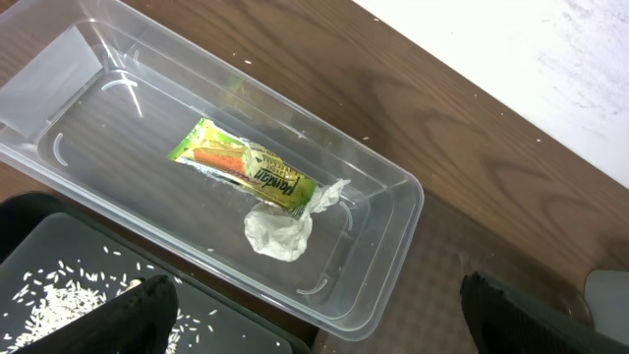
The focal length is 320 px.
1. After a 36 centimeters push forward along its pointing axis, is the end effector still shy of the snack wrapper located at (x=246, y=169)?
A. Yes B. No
B
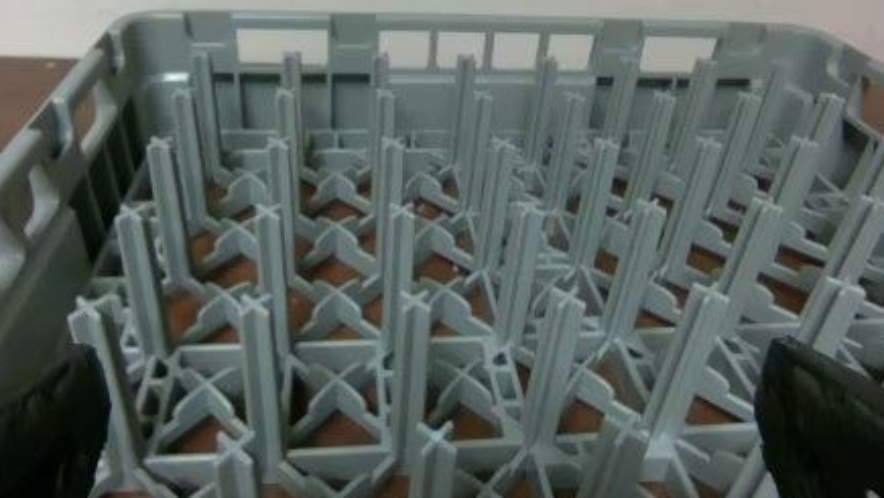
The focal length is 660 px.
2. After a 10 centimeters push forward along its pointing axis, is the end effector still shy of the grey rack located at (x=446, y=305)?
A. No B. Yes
B
